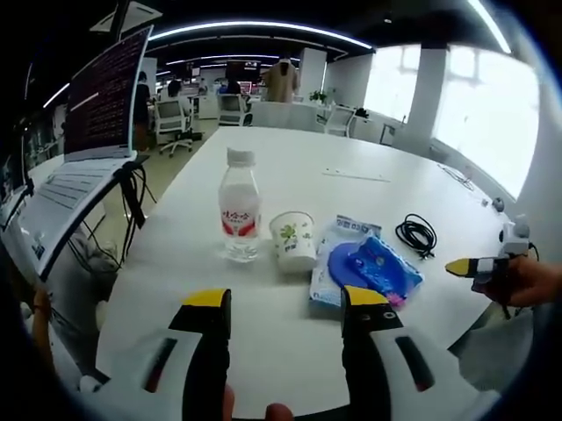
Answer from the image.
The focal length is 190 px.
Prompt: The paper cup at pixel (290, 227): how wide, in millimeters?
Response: Just about 55 millimeters.

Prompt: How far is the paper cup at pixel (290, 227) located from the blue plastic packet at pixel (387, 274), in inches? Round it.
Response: That's roughly 7 inches.

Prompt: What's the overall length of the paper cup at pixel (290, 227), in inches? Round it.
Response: That's around 4 inches.

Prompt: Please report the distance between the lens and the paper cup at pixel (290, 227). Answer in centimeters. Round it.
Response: Somewhere near 27 centimeters.

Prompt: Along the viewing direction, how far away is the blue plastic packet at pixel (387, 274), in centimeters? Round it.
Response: 26 centimeters from the camera.

